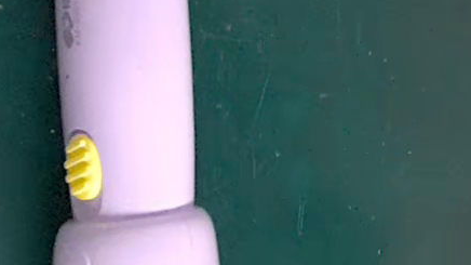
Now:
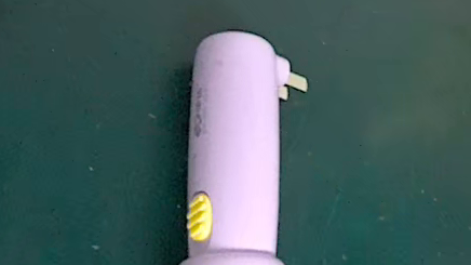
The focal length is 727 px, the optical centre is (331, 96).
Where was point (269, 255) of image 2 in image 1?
[186, 211]
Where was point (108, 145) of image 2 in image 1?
out of view
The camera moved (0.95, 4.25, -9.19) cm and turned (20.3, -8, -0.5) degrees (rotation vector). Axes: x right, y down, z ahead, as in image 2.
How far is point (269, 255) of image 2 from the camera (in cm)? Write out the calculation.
Match in image 1: (186, 211)
Lens distortion: small, but non-square pixels can throw off triangulation
Depth by eye: about 27.3 cm
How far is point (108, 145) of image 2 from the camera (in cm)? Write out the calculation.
Match in image 1: out of view, so can't triangulate
Depth by eye: about 29.0 cm
